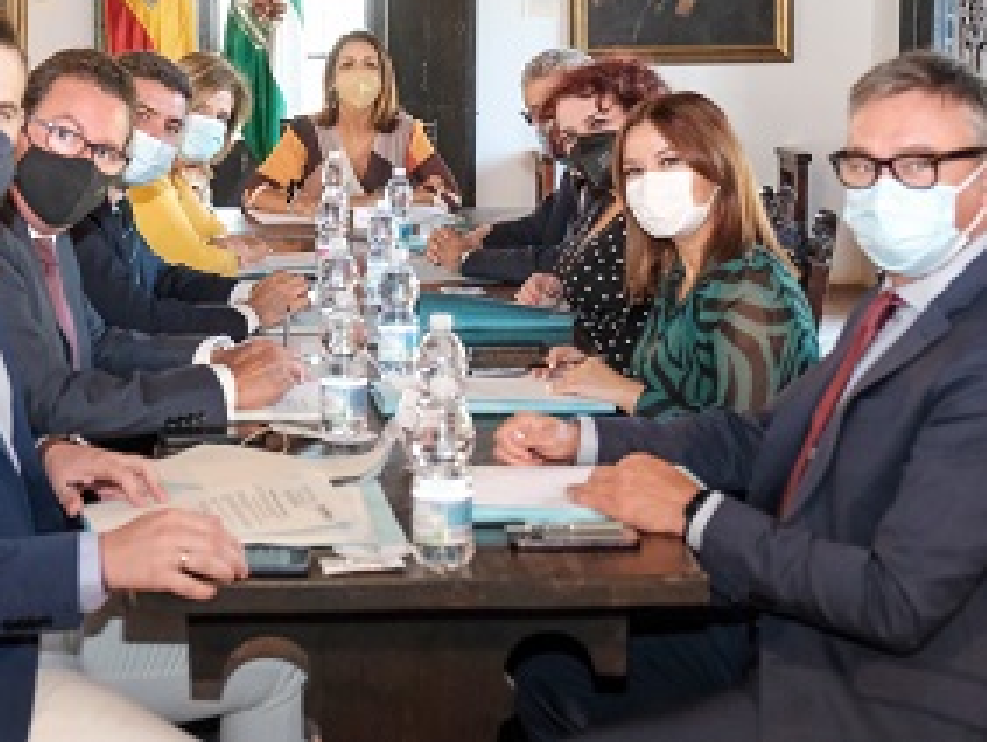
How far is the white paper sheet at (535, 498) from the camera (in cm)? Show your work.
Endpoints: (473, 518), (597, 513)
Real size ≈ 18.5 cm
Apparent size = √((597 − 473)² + (518 − 513)²) = 124 px
Focal length ≈ 2300 px
Distance = focal length × real size ÷ apparent size = 2300 × 18.5 ÷ 124 = 343.1 cm
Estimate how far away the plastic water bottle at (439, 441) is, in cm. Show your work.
Endpoints: (444, 314), (442, 570)
Real size ≈ 37.2 cm
Apparent size = √((444 − 442)² + (570 − 314)²) = 256 px
Distance = focal length × real size ÷ apparent size = 2300 × 37.2 ÷ 256 = 334.2 cm
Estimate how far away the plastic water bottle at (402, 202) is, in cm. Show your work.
Endpoints: (398, 166), (407, 248)
Real size ≈ 28.4 cm
Apparent size = √((407 − 398)² + (248 − 166)²) = 82 px
Distance = focal length × real size ÷ apparent size = 2300 × 28.4 ÷ 82 = 796.6 cm
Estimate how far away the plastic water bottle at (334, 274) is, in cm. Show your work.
Endpoints: (335, 234), (337, 310)
Real size ≈ 17.9 cm
Apparent size = √((337 − 335)² + (310 − 234)²) = 76 px
Distance = focal length × real size ÷ apparent size = 2300 × 17.9 ÷ 76 = 541.7 cm
